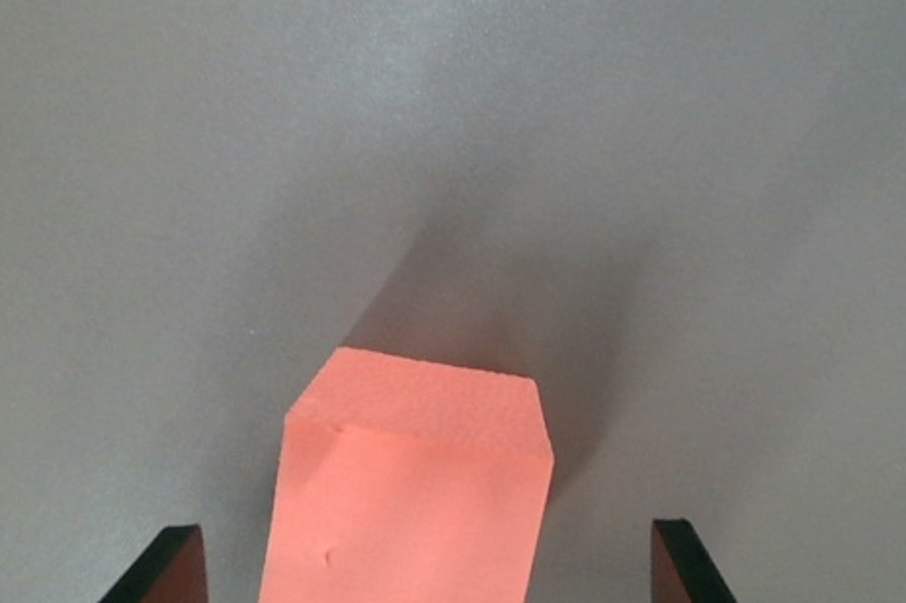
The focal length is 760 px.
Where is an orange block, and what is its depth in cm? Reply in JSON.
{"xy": [409, 527], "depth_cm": 17.0}
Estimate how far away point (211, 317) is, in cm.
21.9
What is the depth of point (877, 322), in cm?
22.3
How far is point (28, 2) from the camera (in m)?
0.204
